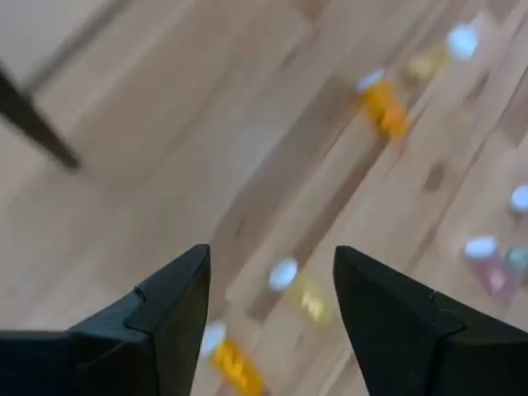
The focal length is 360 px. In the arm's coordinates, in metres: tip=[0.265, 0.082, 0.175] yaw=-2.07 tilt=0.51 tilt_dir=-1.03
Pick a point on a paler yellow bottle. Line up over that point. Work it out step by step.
Paler yellow bottle: pixel (289, 281)
Spot straight below the gripper: (197, 244)
Offset right in the picture ≈ 0.082 m
Offset up in the picture ≈ -0.034 m
Picture right, in the arm's axes = (cos(yaw), sin(yaw)) = (cos(-2.07), sin(-2.07)) = (-0.479, -0.878)
Picture up, in the arm's axes = (-sin(yaw), cos(yaw)) = (0.878, -0.479)
Move = offset right * picture right + offset up * picture up = 0.082 * (-0.479, -0.878) + (-0.034) * (0.878, -0.479) = (-0.069, -0.056) m
Goal = tip + move = (0.265, 0.082) + (-0.069, -0.056) = (0.196, 0.026) m
Length of the move = sqrt((-0.069)^2 + (-0.056)^2) = 0.089 m
Lined up before the move (within 0.02 m)? 0.089 >= 0.02, so no
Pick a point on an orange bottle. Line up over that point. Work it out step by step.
Orange bottle: pixel (380, 102)
Spot straight below the gripper: (197, 244)
Offset right in the picture ≈ 0.172 m
Offset up in the picture ≈ 0.131 m
Picture right, in the arm's axes = (cos(yaw), sin(yaw)) = (cos(-2.07), sin(-2.07)) = (-0.479, -0.878)
Picture up, in the arm's axes = (-sin(yaw), cos(yaw)) = (0.878, -0.479)
Move = offset right * picture right + offset up * picture up = 0.172 * (-0.479, -0.878) + 0.131 * (0.878, -0.479) = (0.033, -0.214) m
Goal = tip + move = (0.265, 0.082) + (0.033, -0.214) = (0.298, -0.132) m
Length of the move = sqrt(0.033^2 + (-0.214)^2) = 0.217 m
Lined up before the move (within 0.02 m)? 0.217 >= 0.02, so no
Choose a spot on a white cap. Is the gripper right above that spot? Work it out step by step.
White cap: pixel (462, 37)
Spot straight below the gripper: (197, 244)
Offset right in the picture ≈ 0.221 m
Offset up in the picture ≈ 0.177 m
Picture right, in the arm's axes = (cos(yaw), sin(yaw)) = (cos(-2.07), sin(-2.07)) = (-0.479, -0.878)
Picture up, in the arm's axes = (-sin(yaw), cos(yaw)) = (0.878, -0.479)
Move = offset right * picture right + offset up * picture up = 0.221 * (-0.479, -0.878) + 0.177 * (0.878, -0.479) = (0.050, -0.279) m
Goal = tip + move = (0.265, 0.082) + (0.050, -0.279) = (0.315, -0.197) m
Length of the move = sqrt(0.050^2 + (-0.279)^2) = 0.283 m
Lined up (within 0.02 m)? 0.283 >= 0.02, so no
